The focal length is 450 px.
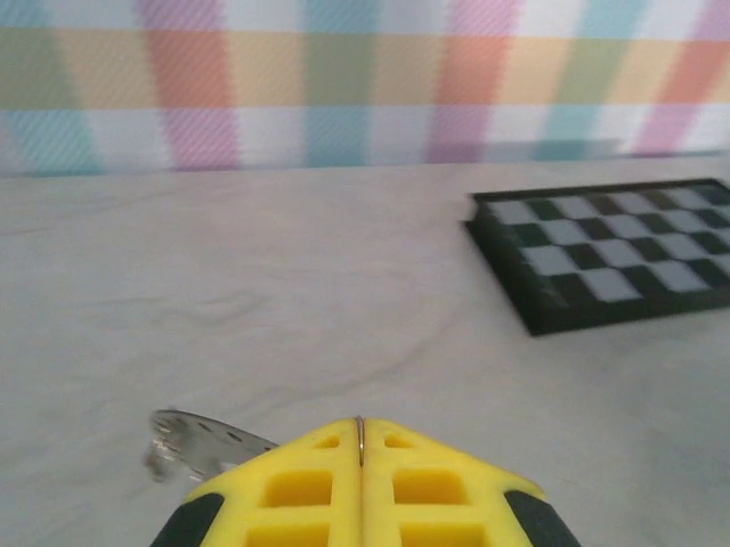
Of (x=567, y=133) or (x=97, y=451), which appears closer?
(x=97, y=451)

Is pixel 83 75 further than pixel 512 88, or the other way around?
pixel 512 88

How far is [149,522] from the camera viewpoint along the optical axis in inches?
11.30

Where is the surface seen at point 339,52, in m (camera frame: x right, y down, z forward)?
(-0.023, -0.267, 0.536)

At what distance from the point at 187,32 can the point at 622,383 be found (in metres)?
0.57

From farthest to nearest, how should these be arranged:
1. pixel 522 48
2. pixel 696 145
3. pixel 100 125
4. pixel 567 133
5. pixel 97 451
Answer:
pixel 696 145
pixel 567 133
pixel 522 48
pixel 100 125
pixel 97 451

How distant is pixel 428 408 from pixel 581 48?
0.53 meters

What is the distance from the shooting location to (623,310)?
42.0 cm

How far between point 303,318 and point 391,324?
82mm

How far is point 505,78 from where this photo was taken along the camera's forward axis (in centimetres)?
59.6

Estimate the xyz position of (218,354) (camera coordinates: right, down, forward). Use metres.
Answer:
(-0.120, 0.069, 0.384)

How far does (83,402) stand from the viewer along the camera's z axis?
343mm

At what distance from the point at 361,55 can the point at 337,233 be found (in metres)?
0.22

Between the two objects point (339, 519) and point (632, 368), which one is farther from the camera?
point (632, 368)

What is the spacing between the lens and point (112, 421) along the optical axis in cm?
33.4

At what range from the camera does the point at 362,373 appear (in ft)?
1.25

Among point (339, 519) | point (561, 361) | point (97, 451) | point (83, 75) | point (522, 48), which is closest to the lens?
point (339, 519)

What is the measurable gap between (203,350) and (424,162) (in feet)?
1.40

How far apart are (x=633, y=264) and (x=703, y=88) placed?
0.43 metres

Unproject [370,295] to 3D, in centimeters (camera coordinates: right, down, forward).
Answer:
(1.1, 2.1, 44.6)

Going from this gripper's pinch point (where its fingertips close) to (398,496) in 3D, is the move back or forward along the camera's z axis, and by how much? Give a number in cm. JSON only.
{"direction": "back", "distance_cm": 2.0}

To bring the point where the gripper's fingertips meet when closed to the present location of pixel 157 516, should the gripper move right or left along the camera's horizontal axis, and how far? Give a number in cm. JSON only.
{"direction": "left", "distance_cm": 13.2}

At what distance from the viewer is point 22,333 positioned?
38.4cm

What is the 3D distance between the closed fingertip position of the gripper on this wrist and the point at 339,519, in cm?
3.4

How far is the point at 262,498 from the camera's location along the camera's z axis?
0.219ft

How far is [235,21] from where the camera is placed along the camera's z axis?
0.49 metres

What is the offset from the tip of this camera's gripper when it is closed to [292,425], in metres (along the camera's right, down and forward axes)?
(-0.051, 0.080, 0.249)
